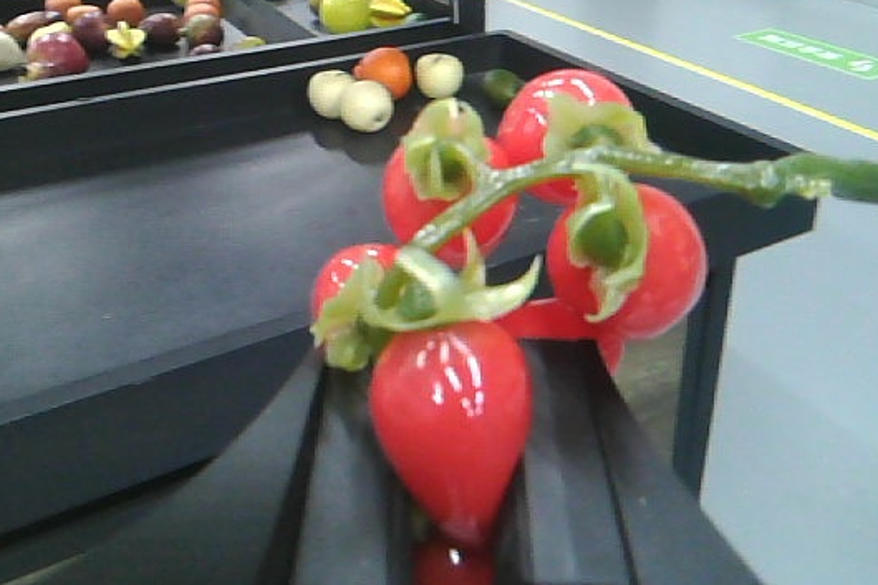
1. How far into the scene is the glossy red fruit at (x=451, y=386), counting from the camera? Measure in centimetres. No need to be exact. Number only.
9
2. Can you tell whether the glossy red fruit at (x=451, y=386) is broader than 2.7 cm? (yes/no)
no
